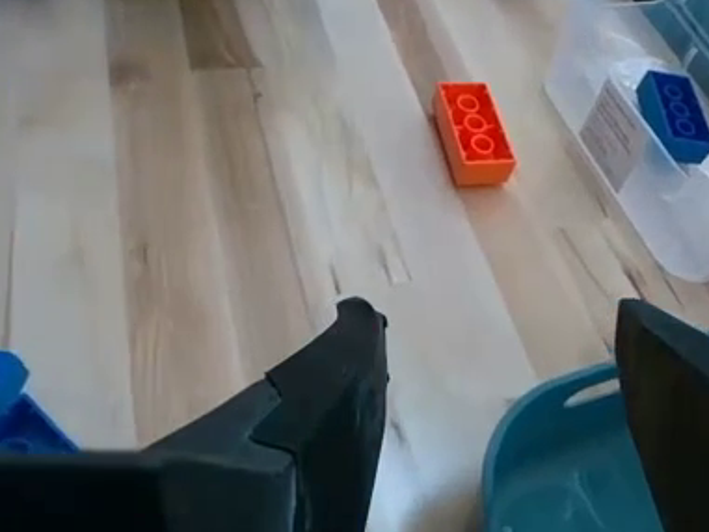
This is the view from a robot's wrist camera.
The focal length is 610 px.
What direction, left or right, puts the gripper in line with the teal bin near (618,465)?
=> Right
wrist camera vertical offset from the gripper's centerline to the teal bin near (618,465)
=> Down 13.9 cm
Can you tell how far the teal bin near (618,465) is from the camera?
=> About 27.1 cm
